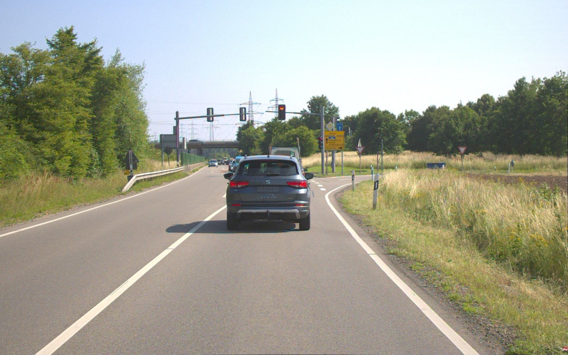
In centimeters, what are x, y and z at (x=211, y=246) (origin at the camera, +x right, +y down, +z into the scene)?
(-122, 124, 1745)

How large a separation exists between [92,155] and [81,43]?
18.3 feet

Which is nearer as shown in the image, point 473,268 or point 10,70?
point 473,268

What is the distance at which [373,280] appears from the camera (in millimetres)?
12991

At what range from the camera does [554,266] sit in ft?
45.5

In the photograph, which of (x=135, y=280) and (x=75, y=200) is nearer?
(x=135, y=280)

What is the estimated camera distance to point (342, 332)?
8.91 metres

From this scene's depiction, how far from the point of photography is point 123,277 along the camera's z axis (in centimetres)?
1285

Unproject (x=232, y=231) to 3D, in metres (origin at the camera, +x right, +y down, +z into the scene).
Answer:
(-1.04, 1.19, 21.03)

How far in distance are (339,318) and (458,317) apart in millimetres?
1189

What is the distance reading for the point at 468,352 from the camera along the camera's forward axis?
806 centimetres

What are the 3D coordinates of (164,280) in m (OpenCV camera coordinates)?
(-1.47, 1.33, 12.71)

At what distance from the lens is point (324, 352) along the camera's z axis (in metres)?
8.02

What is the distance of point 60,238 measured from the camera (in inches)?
743

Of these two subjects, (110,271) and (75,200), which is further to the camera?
(75,200)

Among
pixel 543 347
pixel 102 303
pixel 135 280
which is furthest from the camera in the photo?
pixel 135 280

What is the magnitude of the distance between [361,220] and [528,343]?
55.2ft

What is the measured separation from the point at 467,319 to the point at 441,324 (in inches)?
19.6

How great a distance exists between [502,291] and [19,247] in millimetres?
8629

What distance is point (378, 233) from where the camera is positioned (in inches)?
823

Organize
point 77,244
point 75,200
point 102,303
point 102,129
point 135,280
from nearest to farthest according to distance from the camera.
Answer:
point 102,303, point 135,280, point 77,244, point 75,200, point 102,129

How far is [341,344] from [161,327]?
1765 mm

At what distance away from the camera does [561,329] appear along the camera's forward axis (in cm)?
915
